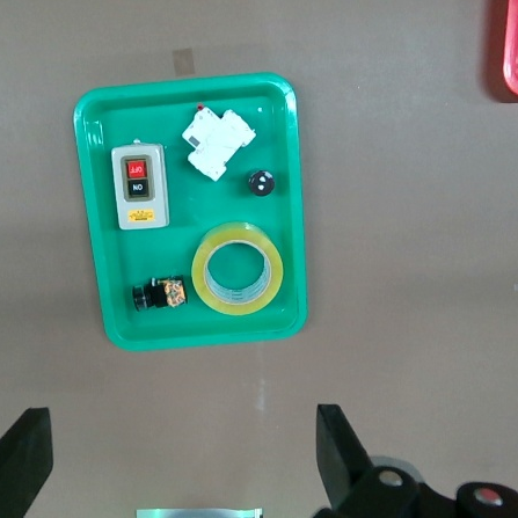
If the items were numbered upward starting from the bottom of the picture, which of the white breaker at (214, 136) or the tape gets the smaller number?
The tape.

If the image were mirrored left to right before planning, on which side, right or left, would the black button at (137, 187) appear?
Right.

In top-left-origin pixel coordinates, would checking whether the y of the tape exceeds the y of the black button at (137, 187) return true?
Yes.

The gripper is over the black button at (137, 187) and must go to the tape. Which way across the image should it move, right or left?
Right.

